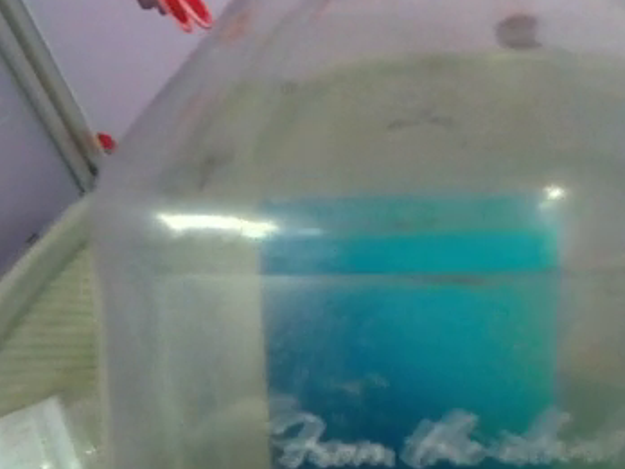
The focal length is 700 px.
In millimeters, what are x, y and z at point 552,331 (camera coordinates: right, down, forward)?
(20, 8, 57)

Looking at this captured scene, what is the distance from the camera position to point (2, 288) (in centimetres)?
21.5

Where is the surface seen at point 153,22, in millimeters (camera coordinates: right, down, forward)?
(-118, -161, 557)

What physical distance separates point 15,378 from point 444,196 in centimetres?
18.5

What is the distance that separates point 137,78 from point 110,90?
0.163 ft

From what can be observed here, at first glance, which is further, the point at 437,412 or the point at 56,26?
the point at 56,26

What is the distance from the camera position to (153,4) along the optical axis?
0.543 meters

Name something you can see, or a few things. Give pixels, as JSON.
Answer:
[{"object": "white cap", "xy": [36, 466]}]

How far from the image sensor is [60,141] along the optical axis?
0.727 metres

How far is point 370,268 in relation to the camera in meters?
0.058

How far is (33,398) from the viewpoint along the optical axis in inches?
8.54

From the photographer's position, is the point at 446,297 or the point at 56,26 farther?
the point at 56,26

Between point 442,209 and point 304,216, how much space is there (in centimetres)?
1.2

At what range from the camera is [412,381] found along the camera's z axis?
0.187 feet

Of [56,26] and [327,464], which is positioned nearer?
[327,464]

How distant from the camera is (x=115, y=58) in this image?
0.618 metres

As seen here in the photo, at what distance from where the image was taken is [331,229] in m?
0.060
